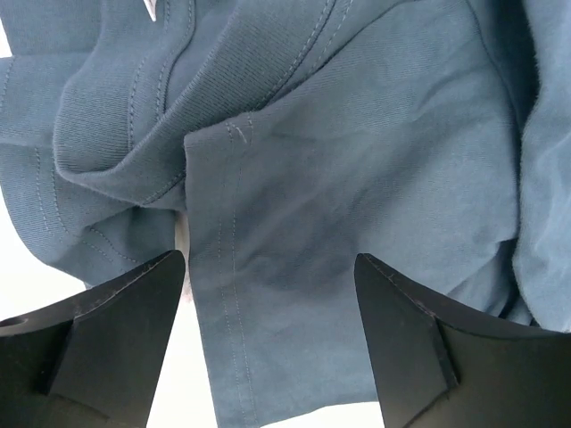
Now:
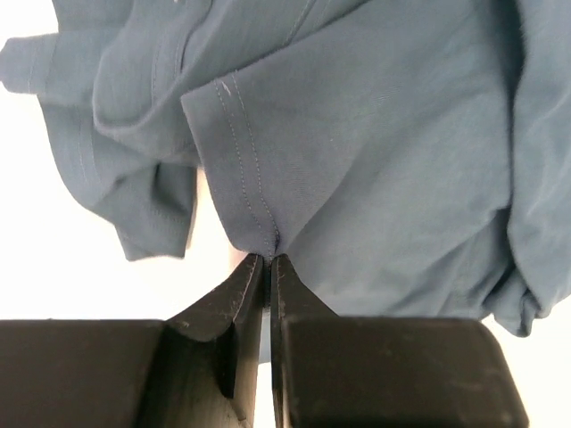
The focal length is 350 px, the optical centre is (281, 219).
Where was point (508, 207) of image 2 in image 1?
[515, 239]
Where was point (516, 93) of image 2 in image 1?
[526, 123]
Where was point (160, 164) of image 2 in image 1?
[136, 209]
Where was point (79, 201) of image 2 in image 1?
[40, 255]
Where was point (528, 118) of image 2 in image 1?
[539, 149]
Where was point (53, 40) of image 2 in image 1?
[6, 68]
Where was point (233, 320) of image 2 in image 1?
on the gripper
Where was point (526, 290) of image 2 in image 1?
[532, 321]
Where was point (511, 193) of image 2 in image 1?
[518, 225]
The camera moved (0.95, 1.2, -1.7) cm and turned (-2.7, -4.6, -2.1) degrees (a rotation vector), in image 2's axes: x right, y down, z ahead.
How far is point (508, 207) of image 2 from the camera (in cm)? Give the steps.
Same point in image 1: (515, 239)
Lens distortion: small
Corrected for the turn = (515, 239) rotated by (2.7, 4.6, 2.1) degrees = (557, 233)
Shift in x = 557 − 508 = 49 px
Pixels from centre = 557 − 281 = 276 px
Depth = (focal length × move right − pixels from centre × move ahead) ÷ shift = (350 × 0.95 − 276 × (-1.7)) ÷ 49 = (332.5 − (-469.2)) ÷ 49 = 801.7 ÷ 49 = 16.4 cm
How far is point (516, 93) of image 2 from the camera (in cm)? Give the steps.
Same point in image 1: (526, 123)
Lens distortion: small
Corrected for the turn = (526, 123) rotated by (2.7, 4.6, 2.1) degrees = (578, 109)
Shift in x = 578 − 516 = 62 px
Pixels from centre = 578 − 281 = 297 px
Depth = (focal length × move right − pixels from centre × move ahead) ÷ shift = (350 × 0.95 − 297 × (-1.7)) ÷ 62 = (332.5 − (-504.9)) ÷ 62 = 837.4 ÷ 62 = 13.5 cm
